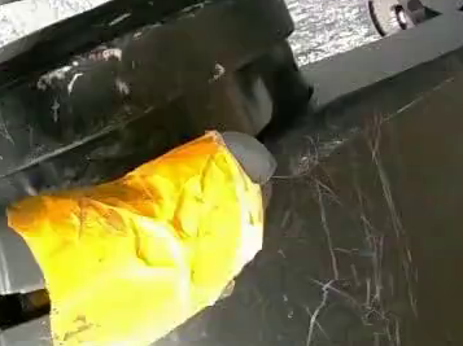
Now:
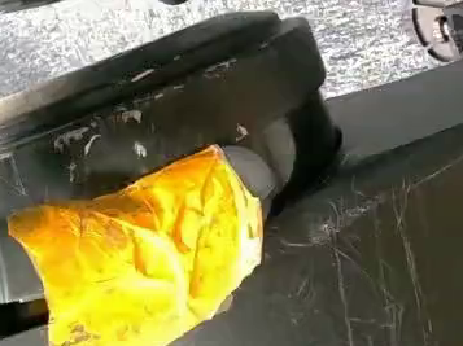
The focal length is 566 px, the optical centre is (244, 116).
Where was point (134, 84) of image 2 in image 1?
[112, 27]
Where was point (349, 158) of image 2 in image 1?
[322, 99]
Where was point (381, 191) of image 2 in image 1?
[355, 124]
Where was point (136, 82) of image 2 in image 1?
[114, 25]
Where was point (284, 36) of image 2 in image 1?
out of view
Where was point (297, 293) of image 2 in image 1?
[282, 223]
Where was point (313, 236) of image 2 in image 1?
[293, 168]
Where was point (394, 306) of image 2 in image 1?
[375, 236]
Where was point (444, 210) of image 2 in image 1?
[414, 143]
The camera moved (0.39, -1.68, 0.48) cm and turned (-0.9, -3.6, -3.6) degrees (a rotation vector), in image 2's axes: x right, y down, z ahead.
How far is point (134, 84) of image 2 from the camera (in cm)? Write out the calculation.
Match in image 1: (112, 27)
Lens distortion: small
Without the rotation = (112, 27) rotated by (0.9, 3.6, 3.6) degrees = (155, 12)
Disparity in y = 12 - 84 = -72 px
Pixels from centre = 12 - 116 = -104 px
Depth = (focal length * move down - pixels from centre * move ahead) / disparity = (566 * (-1.68) - (-104) * 0.48) / (-72) = (-950.88 - (-49.92)) / (-72) = -900.96 / (-72) = 12.5 cm
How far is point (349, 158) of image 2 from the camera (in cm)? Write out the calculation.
Match in image 1: (322, 99)
Lens distortion: small
Without the rotation = (322, 99) rotated by (0.9, 3.6, 3.6) degrees = (360, 96)
Disparity in y = 96 - 158 = -62 px
Pixels from centre = 96 - 116 = -20 px
Depth = (focal length * move down - pixels from centre * move ahead) / disparity = (566 * (-1.68) - (-20) * 0.48) / (-62) = (-950.88 - (-9.6)) / (-62) = -941.28 / (-62) = 15.2 cm
